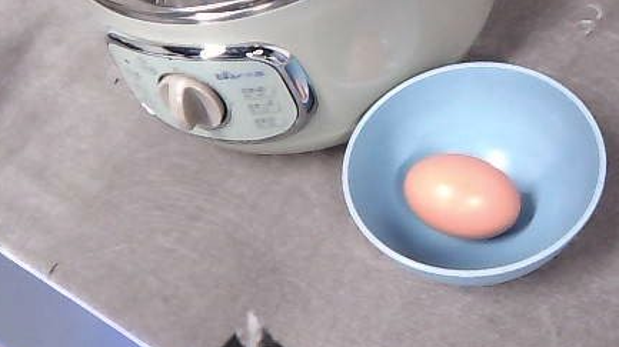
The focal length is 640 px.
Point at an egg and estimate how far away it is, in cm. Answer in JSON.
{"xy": [459, 193], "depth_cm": 32.8}
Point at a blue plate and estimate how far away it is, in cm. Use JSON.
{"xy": [506, 114], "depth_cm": 34.4}
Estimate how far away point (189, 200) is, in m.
0.421
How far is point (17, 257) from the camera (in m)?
0.442
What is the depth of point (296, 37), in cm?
30.8
